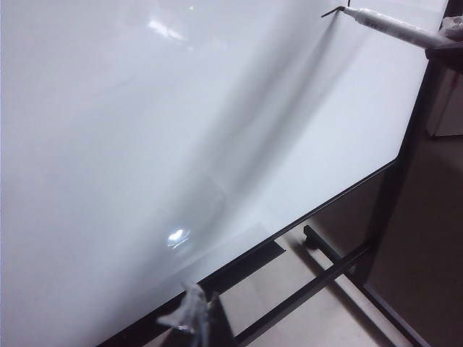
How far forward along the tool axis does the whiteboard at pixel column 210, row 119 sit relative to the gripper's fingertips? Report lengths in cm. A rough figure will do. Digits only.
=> 27
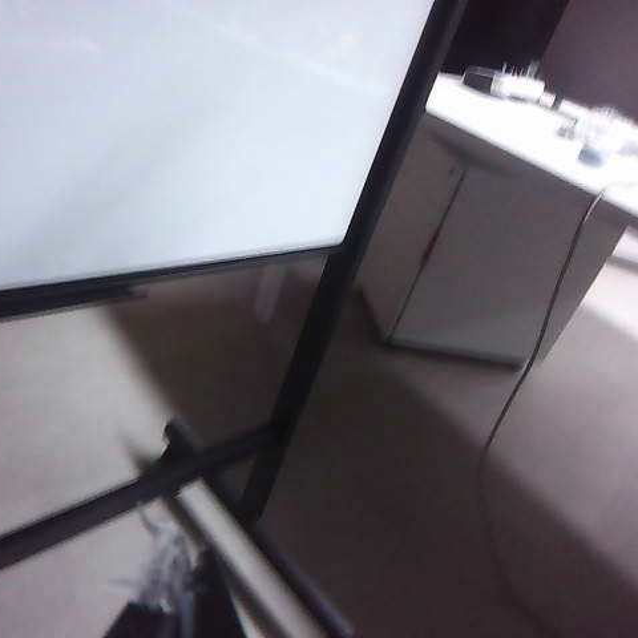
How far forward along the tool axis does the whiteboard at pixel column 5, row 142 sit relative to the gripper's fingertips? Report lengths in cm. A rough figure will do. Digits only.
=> 37
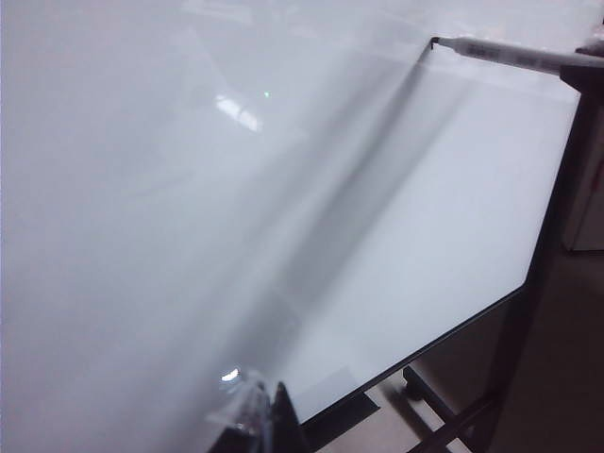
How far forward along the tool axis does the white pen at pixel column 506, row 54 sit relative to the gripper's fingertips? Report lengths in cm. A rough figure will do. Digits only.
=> 26
